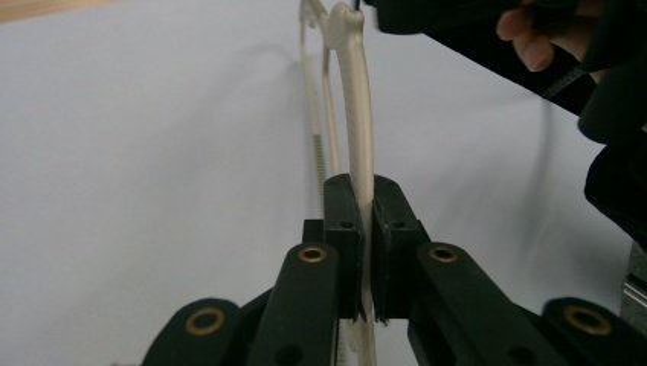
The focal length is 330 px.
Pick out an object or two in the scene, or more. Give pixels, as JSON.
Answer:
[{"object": "hanger", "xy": [354, 92]}]

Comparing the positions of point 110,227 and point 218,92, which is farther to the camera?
point 218,92

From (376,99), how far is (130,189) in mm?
214

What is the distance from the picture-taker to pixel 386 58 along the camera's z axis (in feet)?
1.178

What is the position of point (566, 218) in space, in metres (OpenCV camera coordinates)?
(0.192, 0.028, 0.260)

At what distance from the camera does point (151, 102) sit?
0.253 meters

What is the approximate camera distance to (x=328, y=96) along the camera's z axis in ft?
0.940

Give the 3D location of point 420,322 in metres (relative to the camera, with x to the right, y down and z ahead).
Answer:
(0.021, 0.031, 0.073)

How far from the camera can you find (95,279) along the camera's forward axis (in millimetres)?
169

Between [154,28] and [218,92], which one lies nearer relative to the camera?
[218,92]

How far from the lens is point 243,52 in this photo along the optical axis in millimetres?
315

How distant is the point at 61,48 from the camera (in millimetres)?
272

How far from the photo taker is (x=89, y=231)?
184 mm

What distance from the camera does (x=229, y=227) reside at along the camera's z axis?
7.90 inches

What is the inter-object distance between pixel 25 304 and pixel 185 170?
10.5 cm

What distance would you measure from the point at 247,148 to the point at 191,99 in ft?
0.222

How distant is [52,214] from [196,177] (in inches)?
3.12

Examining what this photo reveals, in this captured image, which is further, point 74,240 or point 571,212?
point 571,212
